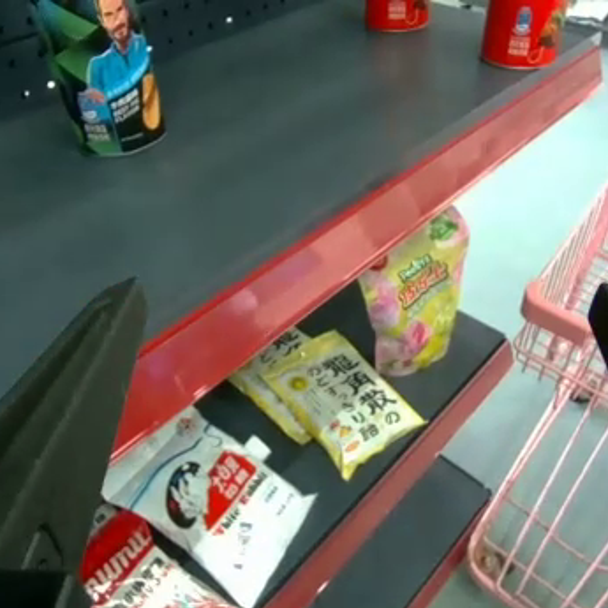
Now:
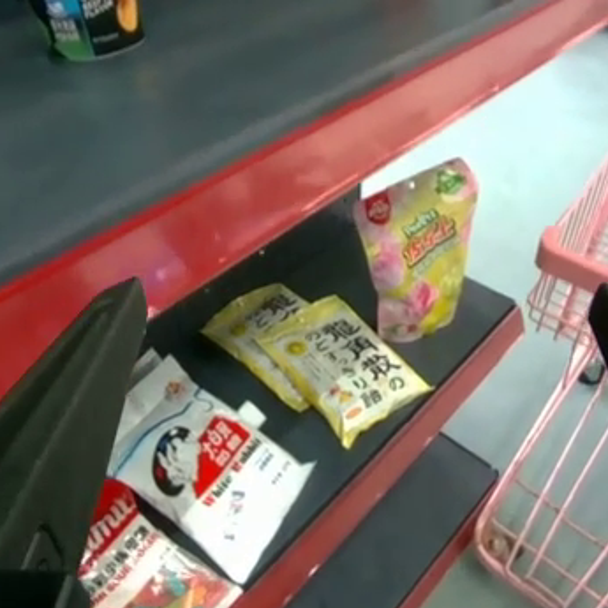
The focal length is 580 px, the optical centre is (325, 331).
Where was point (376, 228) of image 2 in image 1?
[373, 273]
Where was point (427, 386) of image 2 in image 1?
[421, 420]
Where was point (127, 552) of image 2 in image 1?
[144, 581]
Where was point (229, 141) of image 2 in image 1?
[246, 252]
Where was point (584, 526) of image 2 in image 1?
[571, 543]
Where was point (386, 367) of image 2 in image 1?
[383, 402]
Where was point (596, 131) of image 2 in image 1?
[590, 148]
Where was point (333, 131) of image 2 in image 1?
[335, 234]
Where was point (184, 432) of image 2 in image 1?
[195, 467]
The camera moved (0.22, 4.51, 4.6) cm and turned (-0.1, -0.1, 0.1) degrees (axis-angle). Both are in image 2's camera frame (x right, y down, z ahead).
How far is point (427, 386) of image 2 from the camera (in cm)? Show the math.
Match in image 1: (421, 420)
Lens distortion: small
With the camera's turn undone = (421, 420) rotated by (0.1, 0.1, -0.1) degrees = (422, 419)
Shift in y = 419 - 386 = 33 px
Pixels from centre = 419 - 331 = 88 px
Depth = (focal length * move down - pixels from centre * move ahead) / shift = (580 * 4.51 - 88 * 4.6) / 33 = (2615.8 - 404.8) / 33 = 2211 / 33 = 67.0 cm
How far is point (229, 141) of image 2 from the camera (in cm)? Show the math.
Match in image 1: (246, 252)
Lens distortion: small
With the camera's turn undone = (246, 252) rotated by (0.1, 0.1, -0.1) degrees = (247, 251)
Shift in y = 251 - 141 = 110 px
Pixels from centre = 251 - 331 = -80 px
Depth = (focal length * move down - pixels from centre * move ahead) / shift = (580 * 4.51 - (-80) * 4.6) / 110 = (2615.8 - (-368)) / 110 = 2983.8 / 110 = 27.1 cm
